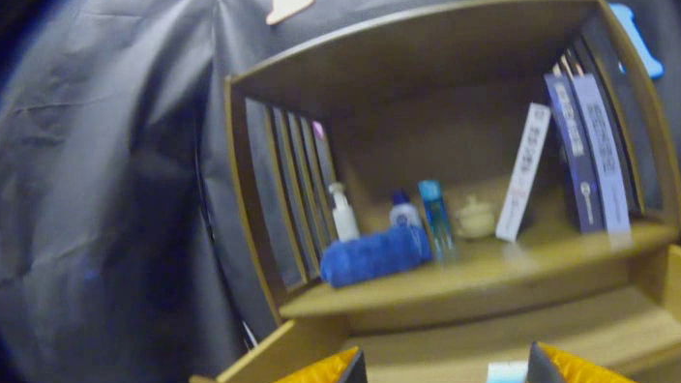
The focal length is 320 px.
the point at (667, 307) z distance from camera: 20.3cm.
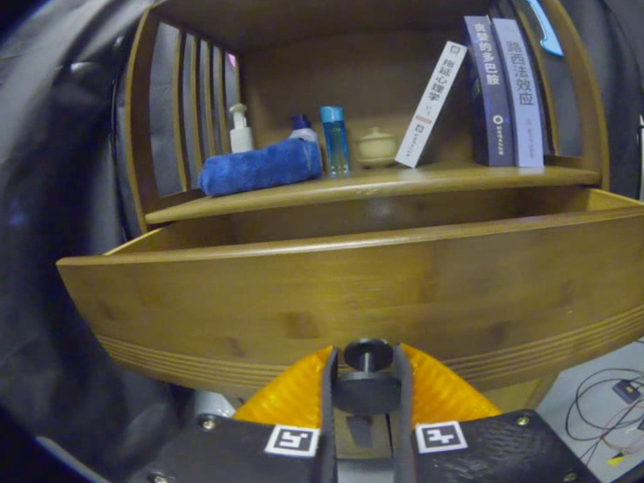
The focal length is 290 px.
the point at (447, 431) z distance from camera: 5.9cm.
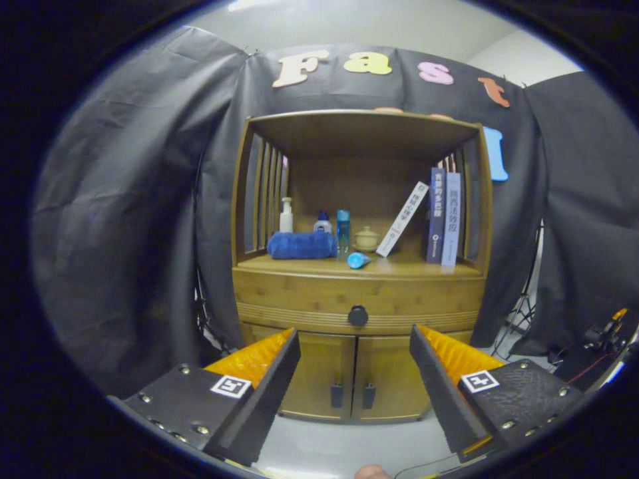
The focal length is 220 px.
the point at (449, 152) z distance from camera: 53.3cm.
